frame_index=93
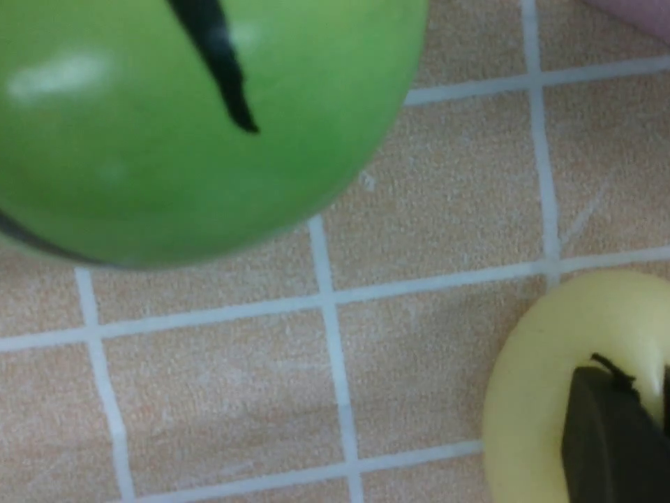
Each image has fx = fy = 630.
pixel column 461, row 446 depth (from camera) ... 134 millimetres
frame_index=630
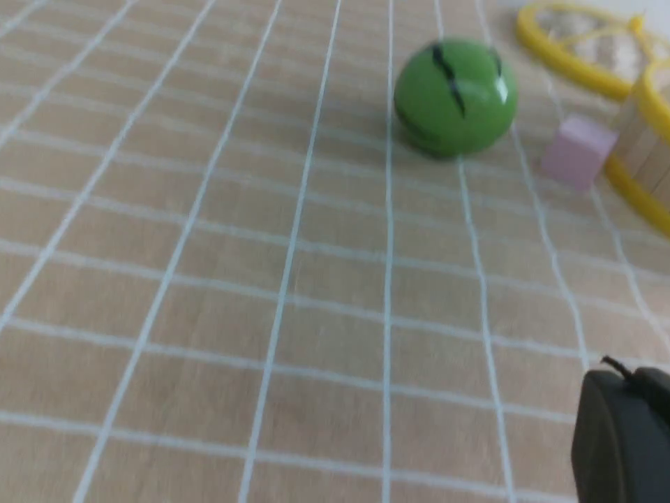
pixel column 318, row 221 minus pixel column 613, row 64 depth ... -247 millimetres
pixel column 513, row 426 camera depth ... 249 millimetres
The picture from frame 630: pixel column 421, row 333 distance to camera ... 275 millimetres
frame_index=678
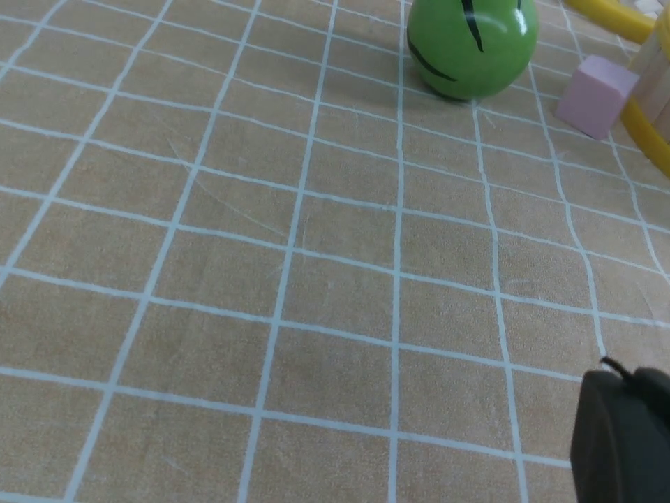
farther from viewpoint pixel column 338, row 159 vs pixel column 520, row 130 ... Pixel column 520, row 130
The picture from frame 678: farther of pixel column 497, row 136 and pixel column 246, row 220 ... Pixel column 497, row 136
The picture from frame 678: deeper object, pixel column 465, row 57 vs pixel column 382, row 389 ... Pixel column 465, row 57
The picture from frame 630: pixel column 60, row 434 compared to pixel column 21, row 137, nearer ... Pixel column 60, row 434
